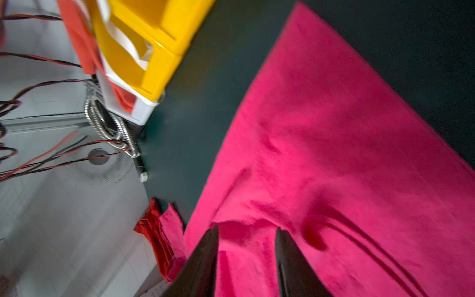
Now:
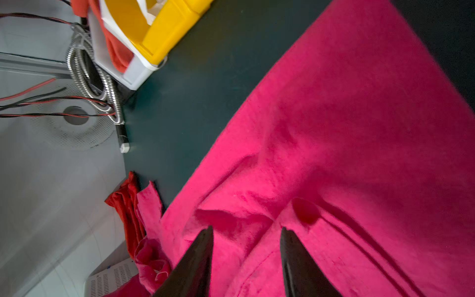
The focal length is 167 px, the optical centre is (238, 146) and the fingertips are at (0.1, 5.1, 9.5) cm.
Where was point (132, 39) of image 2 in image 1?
[132, 85]
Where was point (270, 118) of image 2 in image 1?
[254, 134]
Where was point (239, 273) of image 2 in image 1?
[256, 277]
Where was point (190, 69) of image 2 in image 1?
[185, 98]
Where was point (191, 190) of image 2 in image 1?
[204, 206]
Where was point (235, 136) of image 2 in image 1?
[231, 153]
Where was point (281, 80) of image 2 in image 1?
[257, 100]
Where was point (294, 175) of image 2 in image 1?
[284, 180]
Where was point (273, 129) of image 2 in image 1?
[258, 143]
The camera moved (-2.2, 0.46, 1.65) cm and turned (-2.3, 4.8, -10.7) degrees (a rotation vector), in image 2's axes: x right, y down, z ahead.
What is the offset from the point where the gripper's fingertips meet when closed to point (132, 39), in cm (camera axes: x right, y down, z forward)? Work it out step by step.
Same point in image 1: (132, 85)
Lens distortion: small, but non-square pixels can throw off triangulation
Depth ≈ 21.2 cm
Right of the camera ≈ -13.6 cm
Down from the camera ≈ -12.7 cm
Offset = (right, down, depth) − fingertips = (-13.6, -12.7, 21.2) − (0.1, 5.1, 9.5) = (-13.7, -17.8, 11.7) cm
Between the fingers? no
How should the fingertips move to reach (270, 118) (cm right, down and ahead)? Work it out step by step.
Same point in image 1: (254, 134)
Lens distortion: small
Corrected for the turn = (254, 134) rotated by (2.3, -4.8, 10.7) degrees = (243, 129)
Shift in x = 243 − 270 = -27 px
Pixels from centre = 243 − 238 = 5 px
Depth = (focal length × move right − pixels from centre × move ahead) / shift = (167 × (-2.2) − 5 × 1.65) / (-27) = (-367.4 − 8.25) / (-27) = -375.65 / (-27) = 13.9 cm
Right of the camera ≈ 2.6 cm
Down from the camera ≈ -2.1 cm
Offset = (right, down, depth) − fingertips = (2.6, -2.1, 13.9) − (0.1, 5.1, 9.5) = (2.5, -7.2, 4.4) cm
Between the fingers? no
